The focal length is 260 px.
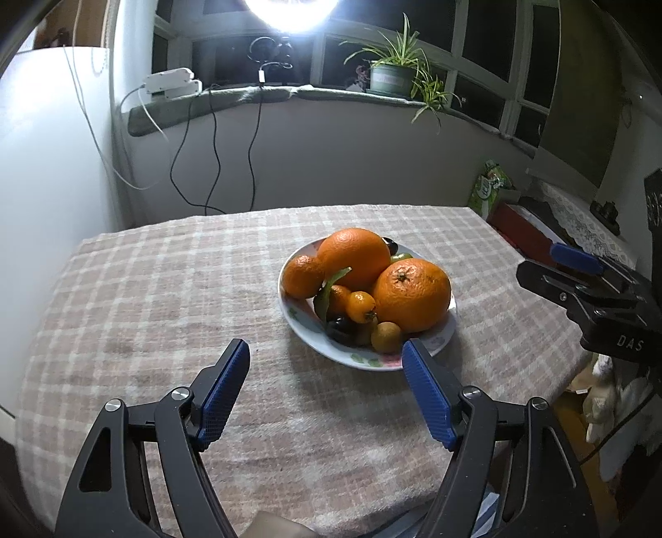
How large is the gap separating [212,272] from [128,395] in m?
0.172

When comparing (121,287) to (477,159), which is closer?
(121,287)

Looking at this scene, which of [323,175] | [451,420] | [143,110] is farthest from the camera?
[323,175]

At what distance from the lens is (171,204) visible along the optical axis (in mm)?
571

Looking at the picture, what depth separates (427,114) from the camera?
23.92 inches

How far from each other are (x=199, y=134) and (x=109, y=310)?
18.01 inches

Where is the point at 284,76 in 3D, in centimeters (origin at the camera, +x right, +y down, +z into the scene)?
(-12.0, -56.7, 55.5)

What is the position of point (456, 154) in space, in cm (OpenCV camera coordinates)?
(45.0, -41.9, 72.5)

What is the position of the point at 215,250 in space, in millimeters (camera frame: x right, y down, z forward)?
(-146, -33, 313)

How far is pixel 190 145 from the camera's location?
486 millimetres

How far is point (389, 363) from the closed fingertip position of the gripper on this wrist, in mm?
77

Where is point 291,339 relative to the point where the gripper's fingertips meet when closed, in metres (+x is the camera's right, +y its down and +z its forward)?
(-0.032, 0.024, 0.098)

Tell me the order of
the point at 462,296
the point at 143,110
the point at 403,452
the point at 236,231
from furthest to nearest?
the point at 143,110
the point at 236,231
the point at 462,296
the point at 403,452

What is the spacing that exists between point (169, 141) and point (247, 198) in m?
0.274

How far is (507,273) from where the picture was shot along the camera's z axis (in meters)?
0.338

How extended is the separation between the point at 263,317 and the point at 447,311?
173mm

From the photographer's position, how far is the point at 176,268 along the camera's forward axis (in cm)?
27.9

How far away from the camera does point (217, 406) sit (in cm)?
7.4

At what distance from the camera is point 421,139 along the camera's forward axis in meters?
0.660

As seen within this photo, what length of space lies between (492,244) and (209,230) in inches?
19.07

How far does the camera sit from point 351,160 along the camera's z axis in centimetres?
65.9

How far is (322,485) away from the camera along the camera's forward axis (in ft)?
0.436

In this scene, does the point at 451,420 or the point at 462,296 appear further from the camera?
the point at 462,296

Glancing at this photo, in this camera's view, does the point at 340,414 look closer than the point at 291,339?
Yes

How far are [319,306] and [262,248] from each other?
14.7cm

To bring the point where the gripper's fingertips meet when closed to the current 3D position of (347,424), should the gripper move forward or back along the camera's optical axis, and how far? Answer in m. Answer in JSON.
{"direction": "forward", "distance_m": 0.040}

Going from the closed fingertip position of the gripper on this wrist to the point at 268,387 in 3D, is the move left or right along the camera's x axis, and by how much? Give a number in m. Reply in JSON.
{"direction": "left", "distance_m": 0.047}
